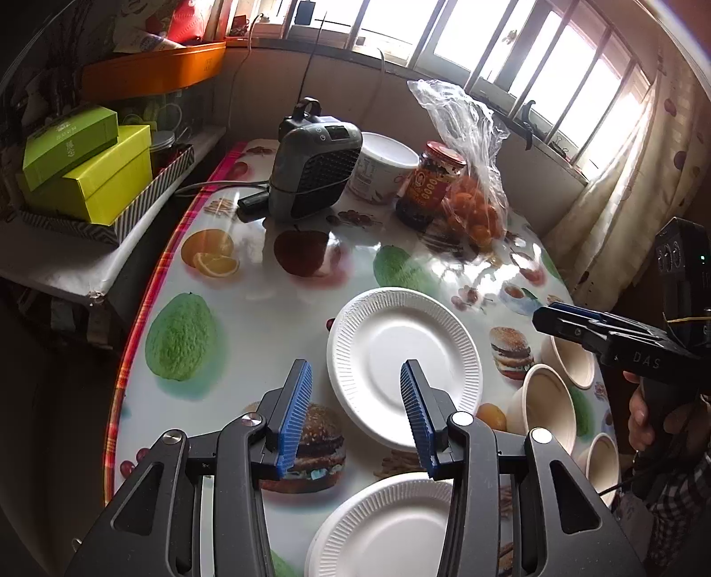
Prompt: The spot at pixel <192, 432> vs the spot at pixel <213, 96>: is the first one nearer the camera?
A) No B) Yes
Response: B

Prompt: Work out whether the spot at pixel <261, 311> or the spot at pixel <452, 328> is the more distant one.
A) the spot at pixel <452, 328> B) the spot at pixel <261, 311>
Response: A

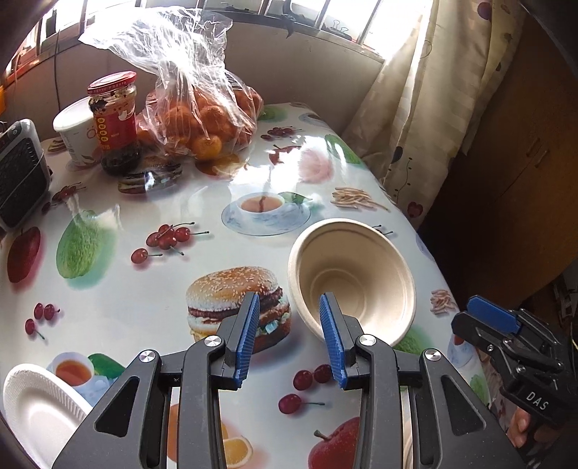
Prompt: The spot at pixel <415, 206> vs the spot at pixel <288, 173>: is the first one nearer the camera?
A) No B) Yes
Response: A

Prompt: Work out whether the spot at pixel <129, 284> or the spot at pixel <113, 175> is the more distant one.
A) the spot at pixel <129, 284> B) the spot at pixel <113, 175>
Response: B

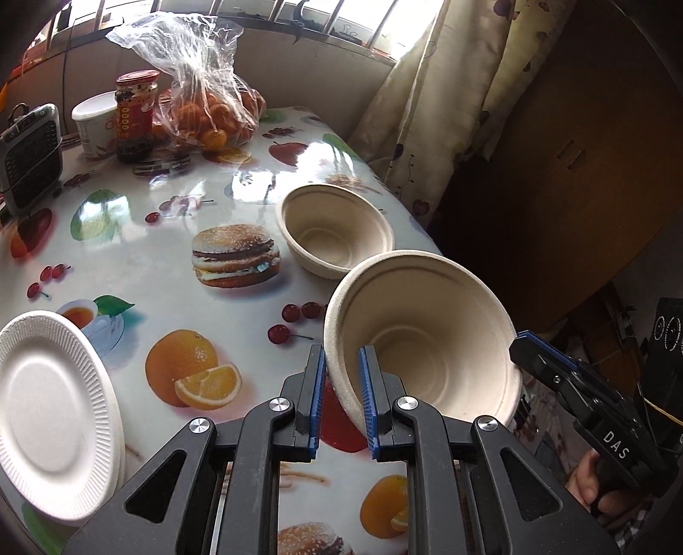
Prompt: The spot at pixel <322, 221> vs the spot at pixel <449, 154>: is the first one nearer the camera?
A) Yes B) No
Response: A

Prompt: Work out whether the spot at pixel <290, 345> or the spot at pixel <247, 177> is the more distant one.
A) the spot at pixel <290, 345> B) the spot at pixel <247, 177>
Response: B

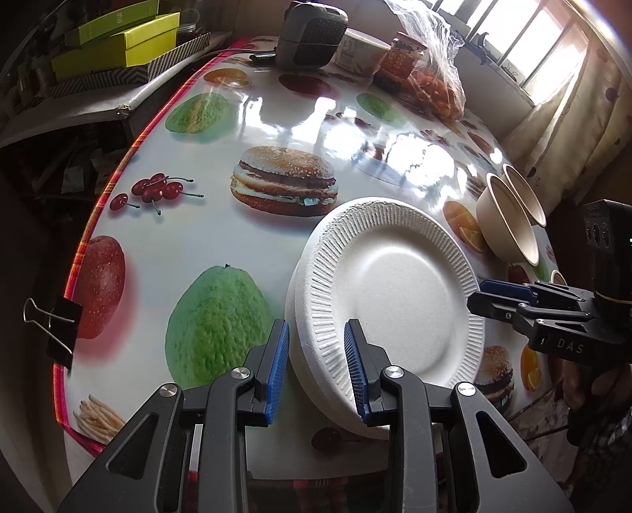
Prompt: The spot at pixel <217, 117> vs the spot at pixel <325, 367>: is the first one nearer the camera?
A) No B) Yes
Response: A

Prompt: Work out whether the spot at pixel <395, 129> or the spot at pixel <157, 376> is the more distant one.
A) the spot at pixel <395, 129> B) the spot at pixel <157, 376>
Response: A

